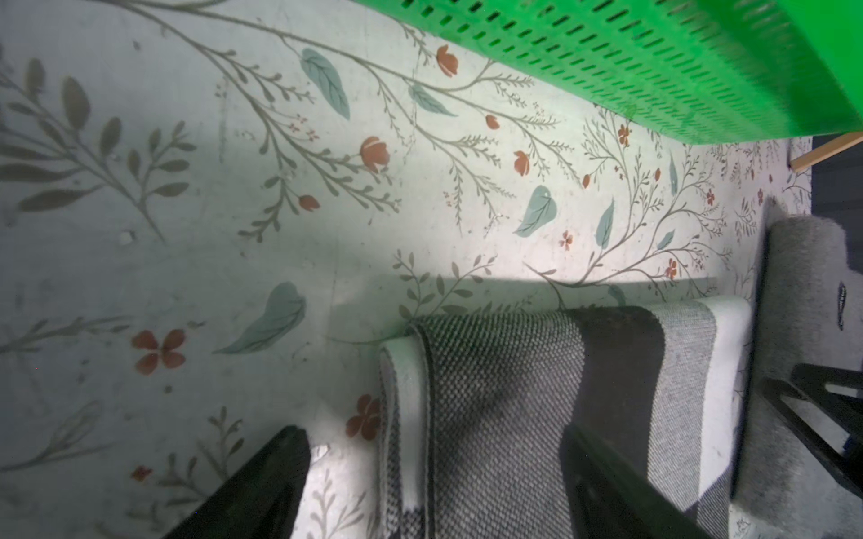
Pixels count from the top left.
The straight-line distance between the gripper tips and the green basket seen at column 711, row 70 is 164 millimetres.
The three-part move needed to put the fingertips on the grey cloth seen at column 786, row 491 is 308 millimetres to the right, 191 millimetres down and 89 millimetres forward.
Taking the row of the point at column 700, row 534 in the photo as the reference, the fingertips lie above it.
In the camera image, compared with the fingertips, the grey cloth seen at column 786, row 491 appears lower.
